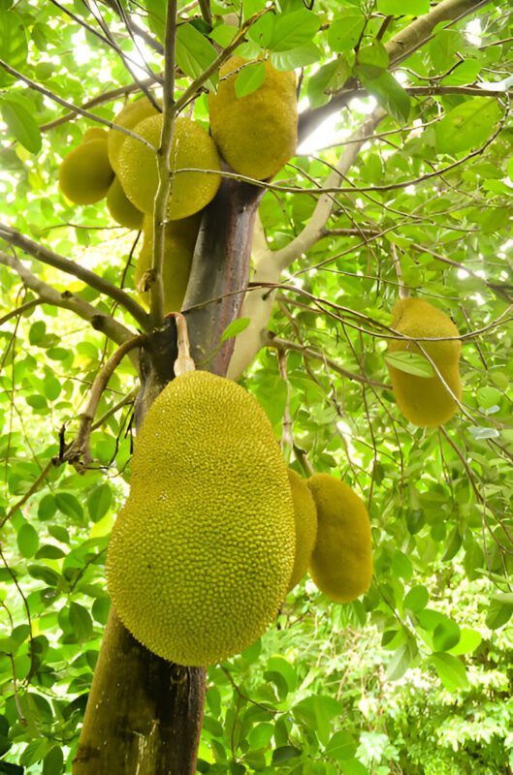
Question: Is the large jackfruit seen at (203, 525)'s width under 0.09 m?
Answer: No

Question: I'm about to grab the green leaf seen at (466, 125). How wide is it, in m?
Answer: 0.07

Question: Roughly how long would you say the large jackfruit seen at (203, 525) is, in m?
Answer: 0.38

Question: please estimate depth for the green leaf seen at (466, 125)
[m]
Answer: 1.35

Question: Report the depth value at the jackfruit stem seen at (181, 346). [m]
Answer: 1.33

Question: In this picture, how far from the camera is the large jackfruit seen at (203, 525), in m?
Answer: 1.06

